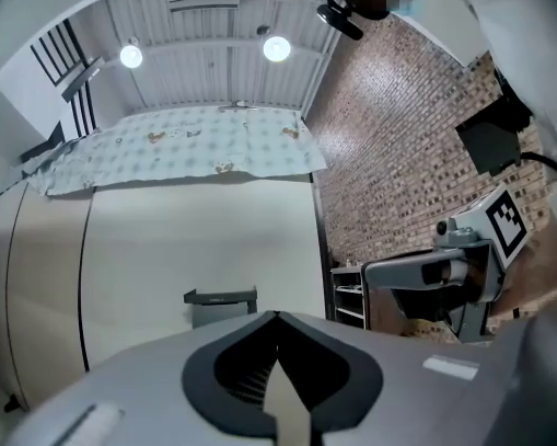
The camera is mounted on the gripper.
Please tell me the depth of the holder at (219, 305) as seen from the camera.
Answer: 34.7 cm
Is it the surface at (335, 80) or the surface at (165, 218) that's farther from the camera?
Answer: the surface at (335, 80)
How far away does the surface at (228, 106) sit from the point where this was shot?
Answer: 67.5 cm
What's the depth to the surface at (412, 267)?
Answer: 11.8 cm
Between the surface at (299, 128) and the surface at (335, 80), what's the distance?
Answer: 352.8 cm
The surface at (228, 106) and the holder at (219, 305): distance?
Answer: 81.5 cm
